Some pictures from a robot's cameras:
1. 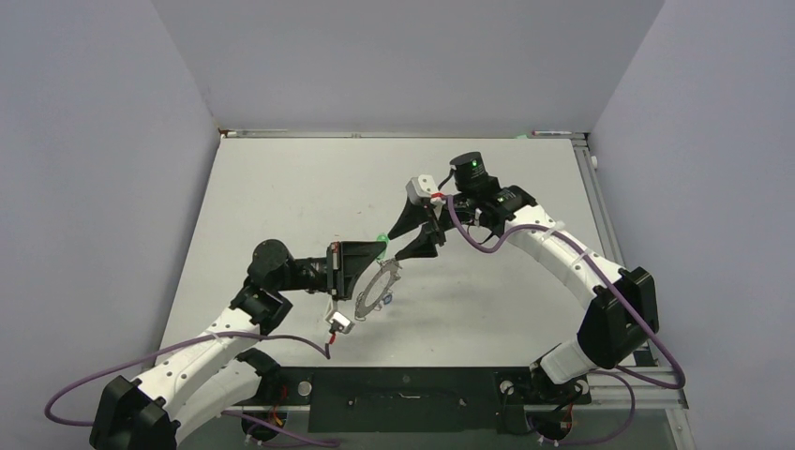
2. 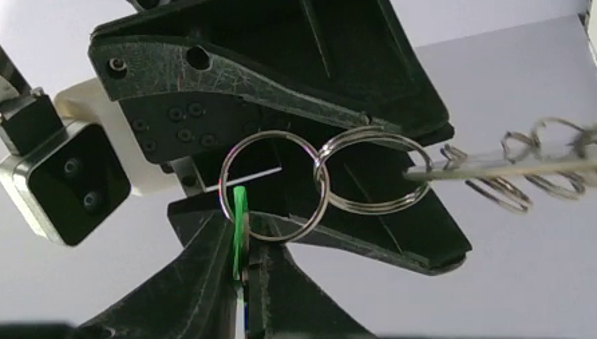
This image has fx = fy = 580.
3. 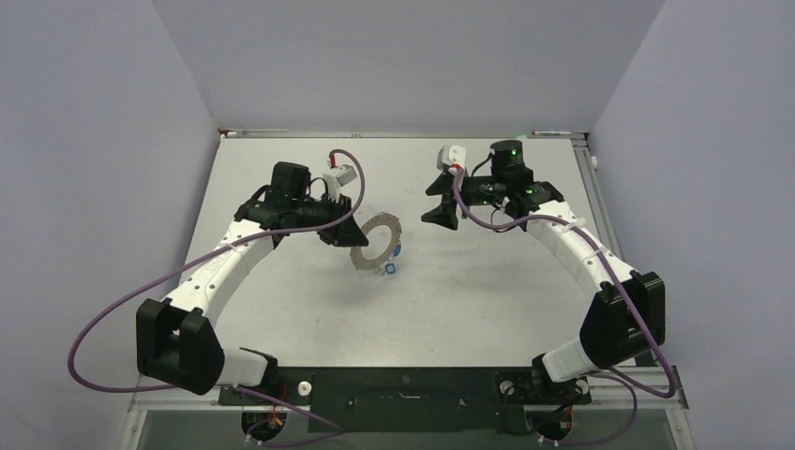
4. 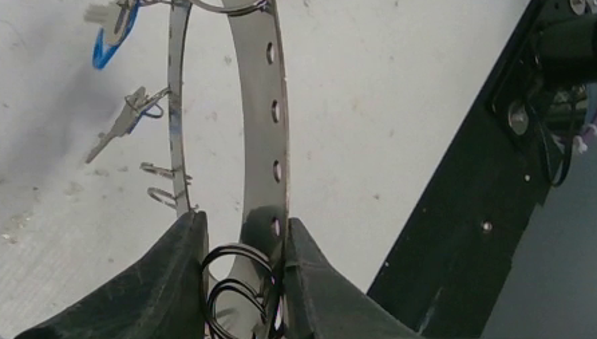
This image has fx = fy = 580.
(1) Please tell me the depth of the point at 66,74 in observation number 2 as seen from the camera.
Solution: 105.7 cm.
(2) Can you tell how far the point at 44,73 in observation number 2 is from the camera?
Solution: 105.7 cm.
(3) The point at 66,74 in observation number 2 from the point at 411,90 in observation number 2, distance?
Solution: 102.1 cm.
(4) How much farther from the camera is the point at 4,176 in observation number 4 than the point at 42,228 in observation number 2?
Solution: 5.2 cm.
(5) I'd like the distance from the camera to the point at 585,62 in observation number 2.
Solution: 86.3 cm.
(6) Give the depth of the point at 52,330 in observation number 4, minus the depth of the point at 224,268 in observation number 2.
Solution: -3.3 cm.
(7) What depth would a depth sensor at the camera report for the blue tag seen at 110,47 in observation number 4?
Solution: 30.9 cm.
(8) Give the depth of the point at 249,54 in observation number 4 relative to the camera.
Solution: 11.2 cm.
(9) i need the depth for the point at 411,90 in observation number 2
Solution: 16.2 cm.
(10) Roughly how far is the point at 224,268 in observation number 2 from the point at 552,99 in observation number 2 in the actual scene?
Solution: 83.2 cm.
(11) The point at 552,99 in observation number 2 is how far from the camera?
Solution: 84.1 cm.
